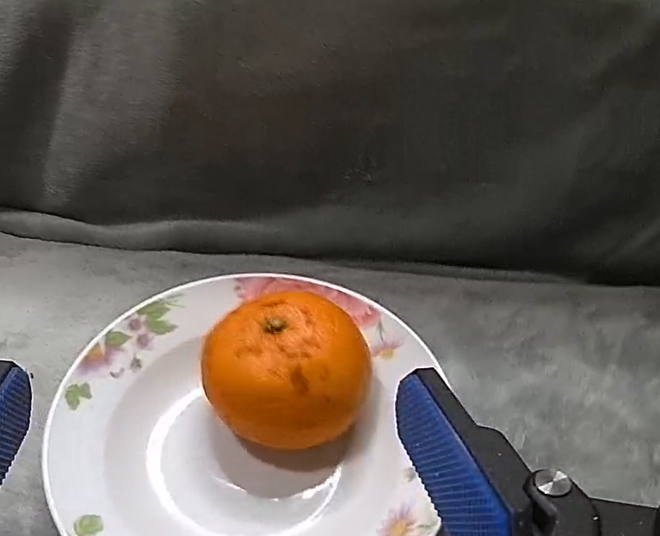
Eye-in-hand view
Prompt: Nearer to camera: the spot at pixel [363, 79], or the spot at pixel [286, 157]?
Response: The spot at pixel [363, 79] is closer.

Prompt: Nearer to camera: the spot at pixel [426, 383], or the spot at pixel [398, 456]?
Response: The spot at pixel [426, 383] is closer.

Prompt: Work out how far the spot at pixel [363, 79] is from the spot at pixel [527, 402]. I need it in m. Roughly is fine.
Response: About 0.18 m, straight-line.

